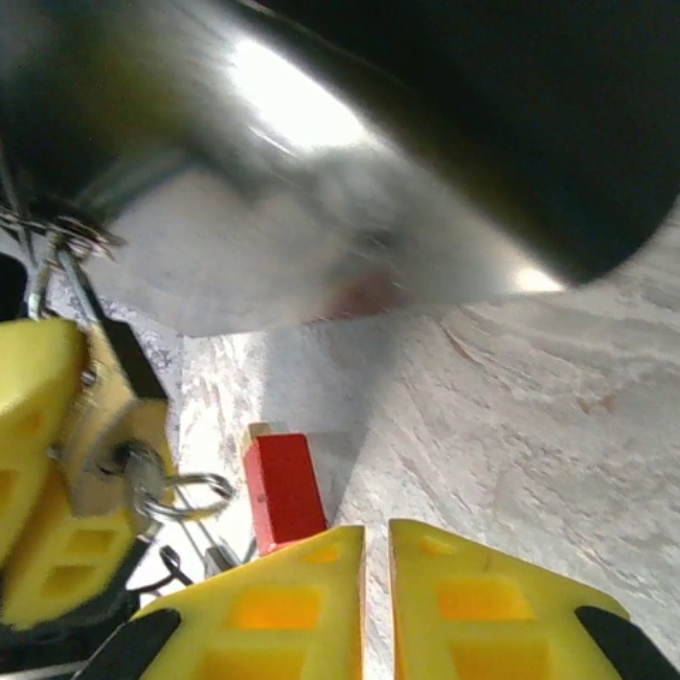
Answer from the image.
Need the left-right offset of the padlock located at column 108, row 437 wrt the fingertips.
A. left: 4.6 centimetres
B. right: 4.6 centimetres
A. left: 4.6 centimetres
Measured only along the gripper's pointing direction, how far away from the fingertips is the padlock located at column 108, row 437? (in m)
0.009 metres
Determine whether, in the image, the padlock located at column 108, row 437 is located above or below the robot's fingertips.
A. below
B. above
B. above
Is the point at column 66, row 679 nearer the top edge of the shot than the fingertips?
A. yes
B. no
B. no
